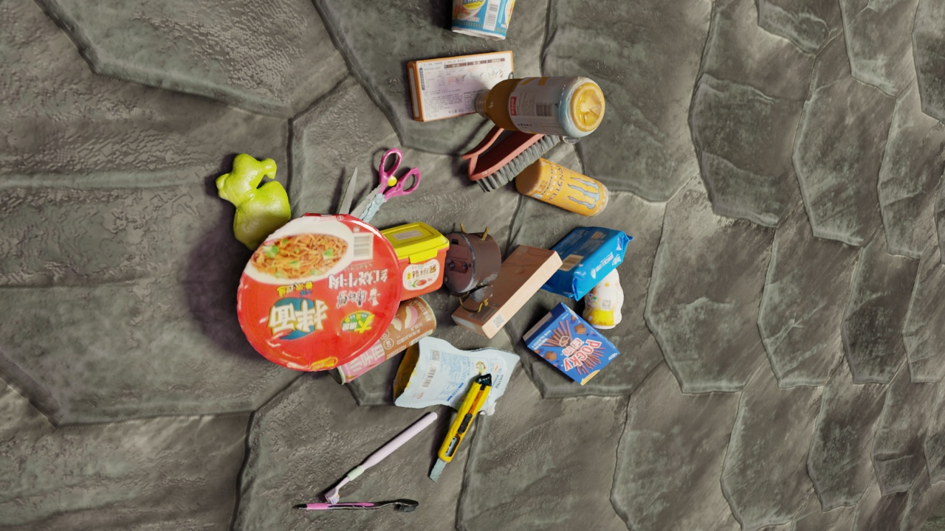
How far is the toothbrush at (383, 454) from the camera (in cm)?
94.0
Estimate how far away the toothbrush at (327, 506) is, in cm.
93.9
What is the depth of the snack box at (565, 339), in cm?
108.4
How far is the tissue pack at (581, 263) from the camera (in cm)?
103.5
